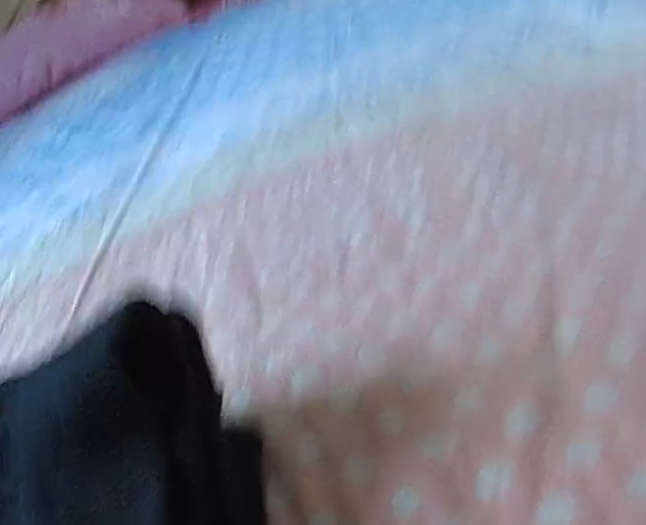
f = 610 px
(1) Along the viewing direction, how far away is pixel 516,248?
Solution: about 0.238 meters
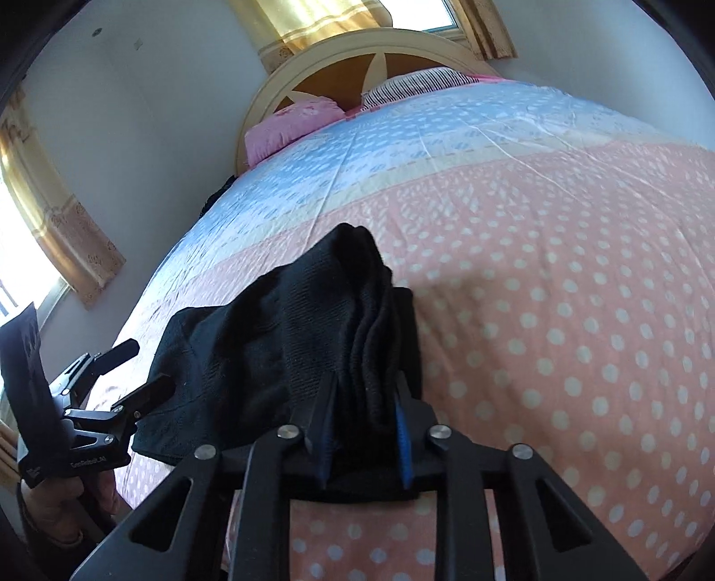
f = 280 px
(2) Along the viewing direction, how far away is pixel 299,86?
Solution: about 1.290 meters
